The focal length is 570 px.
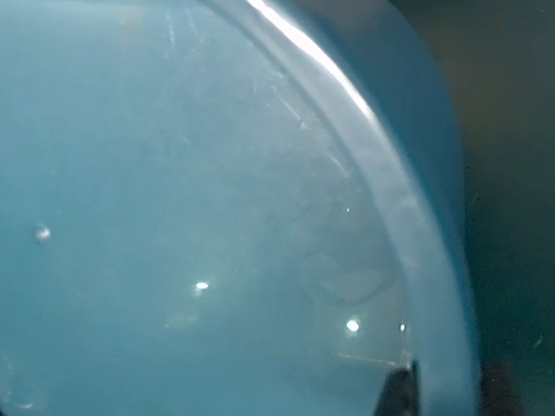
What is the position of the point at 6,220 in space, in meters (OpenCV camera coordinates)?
(-0.065, 0.001, 0.168)

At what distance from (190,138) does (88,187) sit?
0.103 ft

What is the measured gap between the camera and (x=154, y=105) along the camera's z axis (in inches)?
5.35

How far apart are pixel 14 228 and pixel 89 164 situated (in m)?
0.031

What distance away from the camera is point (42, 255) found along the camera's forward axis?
170mm

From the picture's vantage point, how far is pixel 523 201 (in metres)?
0.157

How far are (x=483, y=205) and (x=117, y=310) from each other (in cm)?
10.1

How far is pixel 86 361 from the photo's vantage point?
180 mm

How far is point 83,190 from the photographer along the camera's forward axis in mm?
155

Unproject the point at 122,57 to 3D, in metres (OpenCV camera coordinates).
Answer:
(-0.032, -0.031, 0.133)

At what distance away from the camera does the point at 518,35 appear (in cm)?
16.2

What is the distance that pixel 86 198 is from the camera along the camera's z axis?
0.512ft

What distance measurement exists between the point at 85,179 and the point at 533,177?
0.118 m

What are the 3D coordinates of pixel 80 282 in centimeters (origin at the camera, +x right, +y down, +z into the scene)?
(-4.8, 1.6, 17.0)

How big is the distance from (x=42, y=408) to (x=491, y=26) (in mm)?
166

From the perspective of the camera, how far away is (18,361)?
19.0cm

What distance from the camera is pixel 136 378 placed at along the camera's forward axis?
0.577 ft
